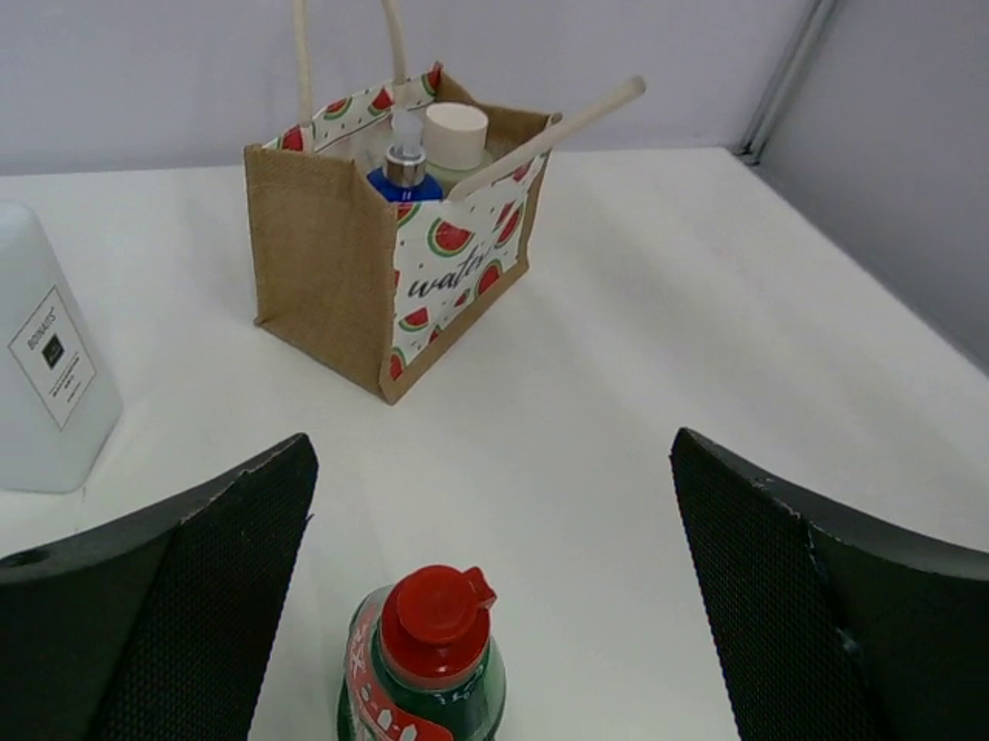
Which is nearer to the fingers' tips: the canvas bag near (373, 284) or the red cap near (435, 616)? the red cap
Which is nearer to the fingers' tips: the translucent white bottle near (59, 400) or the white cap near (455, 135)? the translucent white bottle
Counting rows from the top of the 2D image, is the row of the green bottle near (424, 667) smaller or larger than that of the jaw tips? larger
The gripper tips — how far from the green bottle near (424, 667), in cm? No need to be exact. around 6 centimeters
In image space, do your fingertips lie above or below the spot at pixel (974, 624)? above
